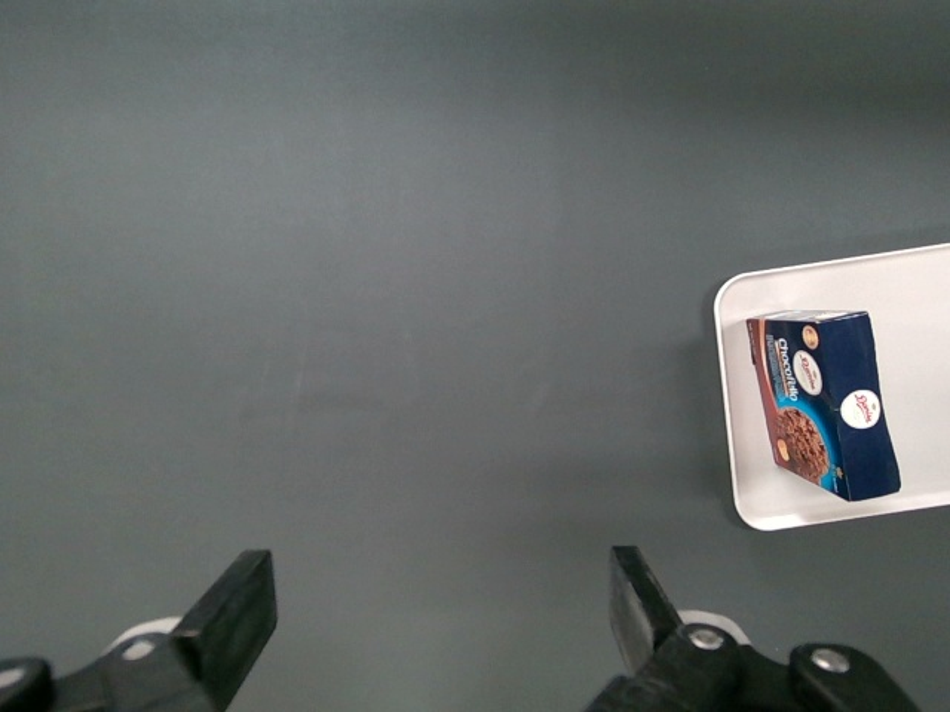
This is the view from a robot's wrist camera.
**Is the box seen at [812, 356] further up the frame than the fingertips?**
Yes.

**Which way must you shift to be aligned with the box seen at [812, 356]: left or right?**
Right.

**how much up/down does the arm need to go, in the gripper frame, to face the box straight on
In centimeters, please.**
Up: 0.7 centimetres.

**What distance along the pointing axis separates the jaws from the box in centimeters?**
~31.2 centimetres.

